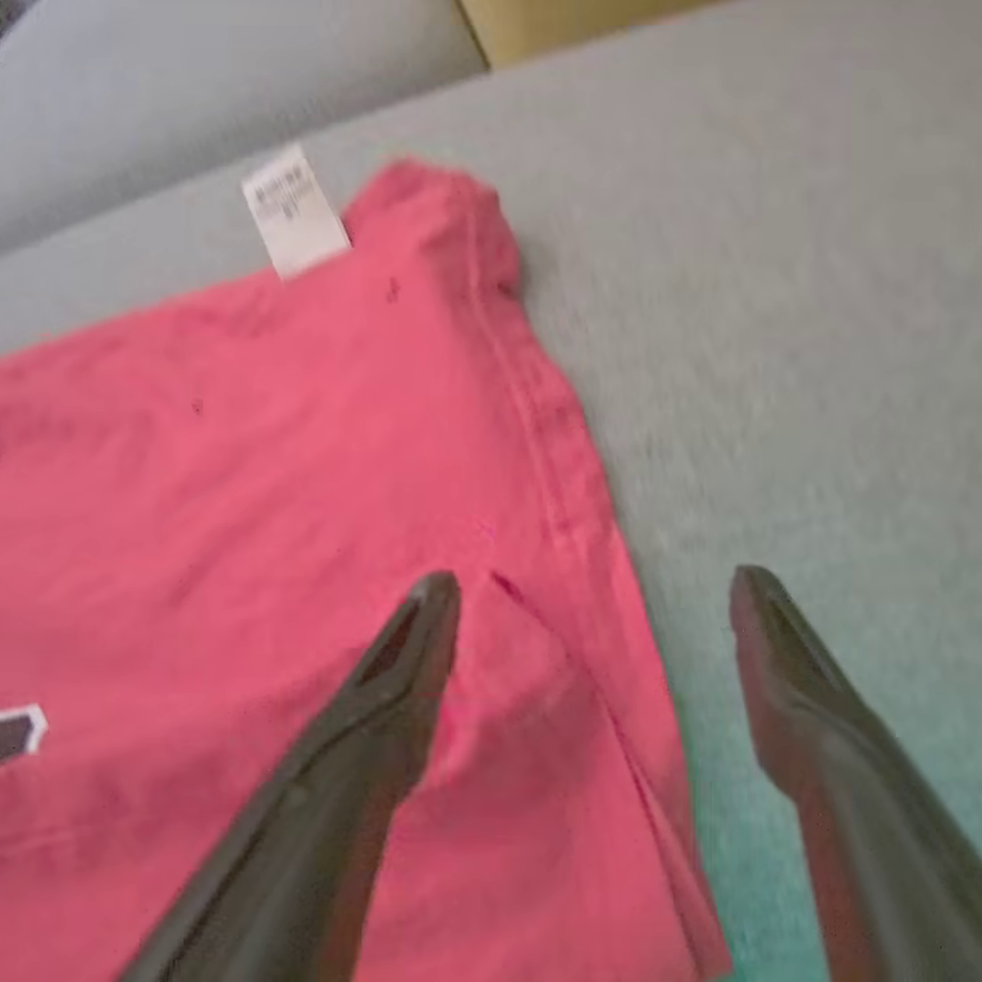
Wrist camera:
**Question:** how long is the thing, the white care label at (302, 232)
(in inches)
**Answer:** 1.4 inches.

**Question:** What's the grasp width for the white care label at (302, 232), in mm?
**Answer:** 24 millimeters.

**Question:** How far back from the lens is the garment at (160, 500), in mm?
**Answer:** 194 millimeters.

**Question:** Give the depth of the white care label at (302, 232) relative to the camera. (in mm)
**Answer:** 217 millimeters.

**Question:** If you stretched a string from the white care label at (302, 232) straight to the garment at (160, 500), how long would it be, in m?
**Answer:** 0.094 meters.

